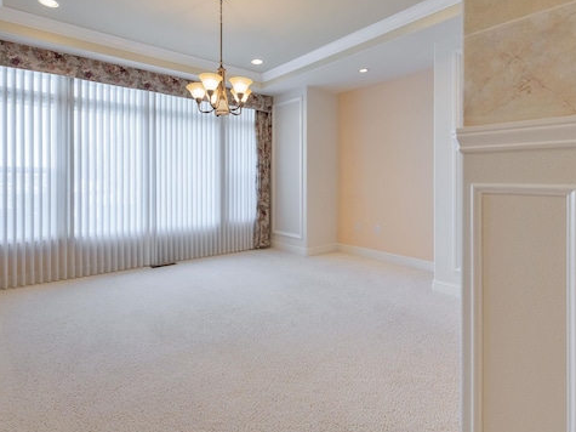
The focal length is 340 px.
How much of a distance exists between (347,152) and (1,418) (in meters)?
4.82

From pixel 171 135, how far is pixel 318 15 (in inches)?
93.8

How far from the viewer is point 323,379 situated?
189 centimetres

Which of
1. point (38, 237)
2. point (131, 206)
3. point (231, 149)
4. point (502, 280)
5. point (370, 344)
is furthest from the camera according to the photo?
point (231, 149)

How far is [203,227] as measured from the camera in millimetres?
4859

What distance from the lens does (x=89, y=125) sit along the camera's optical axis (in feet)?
12.3

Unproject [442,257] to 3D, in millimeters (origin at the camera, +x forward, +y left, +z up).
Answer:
(3534, -1552, -419)

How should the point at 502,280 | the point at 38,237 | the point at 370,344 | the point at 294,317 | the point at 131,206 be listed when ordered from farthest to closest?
the point at 131,206 > the point at 38,237 > the point at 294,317 > the point at 370,344 > the point at 502,280

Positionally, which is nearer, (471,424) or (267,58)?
(471,424)

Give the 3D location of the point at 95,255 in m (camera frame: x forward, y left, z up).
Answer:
(3.88, 2.28, -0.46)

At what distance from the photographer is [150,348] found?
2.19 metres

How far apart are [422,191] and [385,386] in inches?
121

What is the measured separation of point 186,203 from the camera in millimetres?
4641

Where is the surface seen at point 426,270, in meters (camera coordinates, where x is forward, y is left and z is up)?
(4.34, -1.71, -0.67)

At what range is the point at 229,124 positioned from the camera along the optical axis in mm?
4996

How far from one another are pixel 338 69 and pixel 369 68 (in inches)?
14.3

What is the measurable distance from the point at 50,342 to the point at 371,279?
304cm

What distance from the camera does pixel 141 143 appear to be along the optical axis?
4161 mm

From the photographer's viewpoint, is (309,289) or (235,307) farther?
(309,289)

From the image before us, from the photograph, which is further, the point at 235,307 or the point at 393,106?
the point at 393,106

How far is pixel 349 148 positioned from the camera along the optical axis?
5.28 metres

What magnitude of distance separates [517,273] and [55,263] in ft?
13.6

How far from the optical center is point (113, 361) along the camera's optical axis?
2024 millimetres
